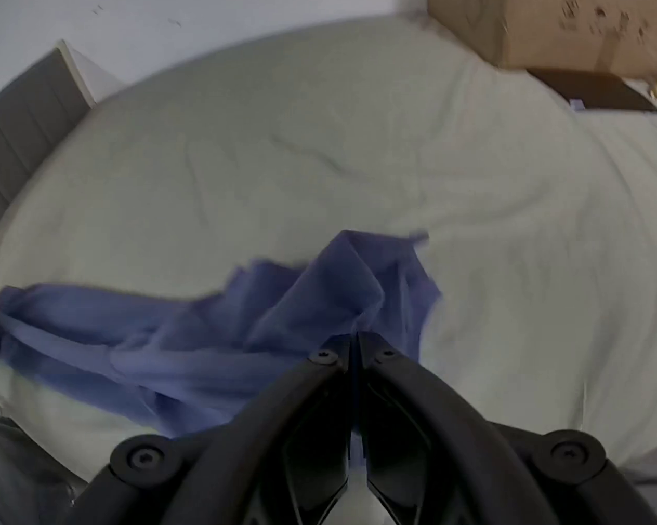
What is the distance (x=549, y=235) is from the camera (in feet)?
0.730

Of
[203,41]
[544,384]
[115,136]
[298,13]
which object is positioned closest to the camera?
[544,384]

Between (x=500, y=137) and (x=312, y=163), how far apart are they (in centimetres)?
23.9

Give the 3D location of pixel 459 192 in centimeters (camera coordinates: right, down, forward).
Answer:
(13.2, -6.8, 27.1)

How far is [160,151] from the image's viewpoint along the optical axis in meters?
0.443

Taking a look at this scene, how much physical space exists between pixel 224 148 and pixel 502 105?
16.48 inches

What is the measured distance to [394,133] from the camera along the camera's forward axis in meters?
0.340

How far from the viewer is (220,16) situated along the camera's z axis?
0.759 m

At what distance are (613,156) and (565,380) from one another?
1.014 ft

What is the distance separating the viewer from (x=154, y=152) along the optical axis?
44.6 cm

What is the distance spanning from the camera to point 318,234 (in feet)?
0.916

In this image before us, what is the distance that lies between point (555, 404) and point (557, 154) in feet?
0.938

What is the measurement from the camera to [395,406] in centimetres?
7.6

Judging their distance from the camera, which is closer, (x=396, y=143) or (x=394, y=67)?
(x=396, y=143)

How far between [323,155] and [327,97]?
0.516ft

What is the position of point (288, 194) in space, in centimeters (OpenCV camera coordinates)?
(-4.4, -7.3, 31.6)

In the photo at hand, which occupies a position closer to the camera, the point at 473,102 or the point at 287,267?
the point at 287,267

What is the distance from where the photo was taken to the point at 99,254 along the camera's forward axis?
0.336 m

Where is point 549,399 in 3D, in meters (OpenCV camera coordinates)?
(0.151, 0.107, 0.159)

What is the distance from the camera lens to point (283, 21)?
791 millimetres

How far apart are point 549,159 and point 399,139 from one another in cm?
18.9

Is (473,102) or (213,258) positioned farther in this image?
(473,102)

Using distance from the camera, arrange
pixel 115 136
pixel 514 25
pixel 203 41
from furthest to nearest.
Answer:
pixel 203 41 → pixel 115 136 → pixel 514 25
